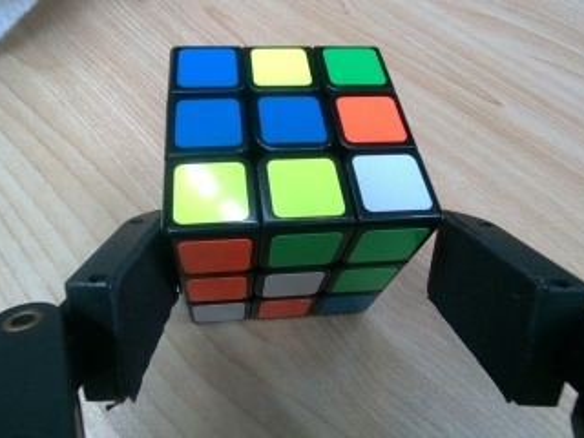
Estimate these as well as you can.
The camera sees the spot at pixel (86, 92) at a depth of 16 cm.
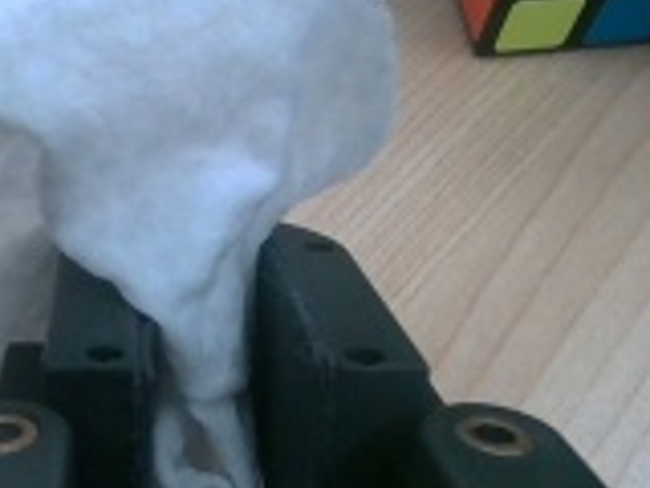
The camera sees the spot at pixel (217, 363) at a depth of 9 cm.
